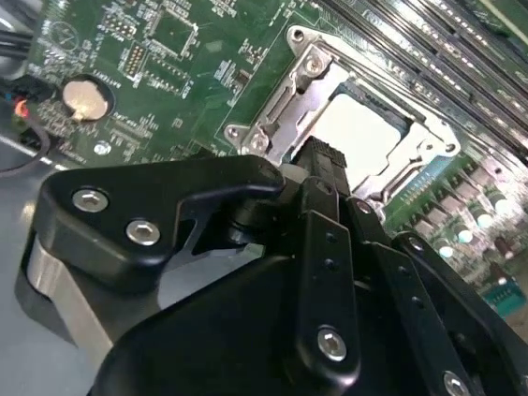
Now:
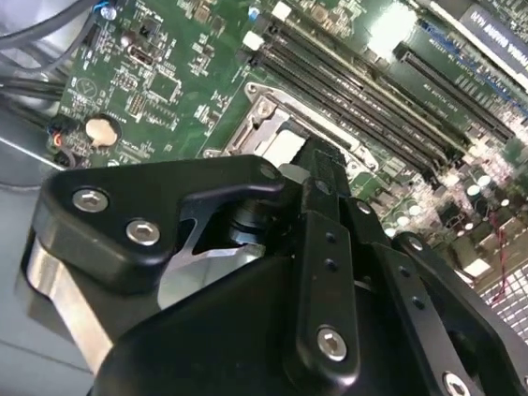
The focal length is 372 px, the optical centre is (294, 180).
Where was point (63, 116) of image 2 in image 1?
[31, 78]
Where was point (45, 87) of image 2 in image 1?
[7, 39]
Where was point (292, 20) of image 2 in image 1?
out of view
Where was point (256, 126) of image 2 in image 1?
[300, 90]
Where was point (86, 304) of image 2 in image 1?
on the gripper
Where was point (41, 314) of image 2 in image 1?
on the gripper
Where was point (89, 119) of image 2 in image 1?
[68, 81]
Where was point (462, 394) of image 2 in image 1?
on the gripper
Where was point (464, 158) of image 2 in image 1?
out of view
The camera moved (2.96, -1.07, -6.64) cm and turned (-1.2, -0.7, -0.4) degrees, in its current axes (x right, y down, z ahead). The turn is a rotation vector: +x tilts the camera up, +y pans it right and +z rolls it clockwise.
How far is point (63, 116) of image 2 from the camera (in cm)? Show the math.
Match in image 1: (31, 78)
Lens distortion: small
Without the rotation = (31, 78) rotated by (1.2, 0.7, 0.4) degrees = (37, 69)
Parallax in y = 69 - 116 = -47 px
Pixels from centre = 69 - 180 = -111 px
Depth = (focal length * move down - pixels from centre * move ahead) / parallax = (372 * (-1.07) - (-111) * (-6.64)) / (-47) = (-398.04 - 737.04) / (-47) = -1135.08 / (-47) = 24.2 cm
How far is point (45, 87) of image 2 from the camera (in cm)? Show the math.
Match in image 1: (7, 39)
Lens distortion: small
Without the rotation = (7, 39) rotated by (1.2, 0.7, 0.4) degrees = (13, 29)
Parallax in y = 29 - 87 = -58 px
Pixels from centre = 29 - 180 = -151 px
Depth = (focal length * move down - pixels from centre * move ahead) / parallax = (372 * (-1.07) - (-151) * (-6.64)) / (-58) = (-398.04 - 1002.64) / (-58) = -1400.68 / (-58) = 24.1 cm
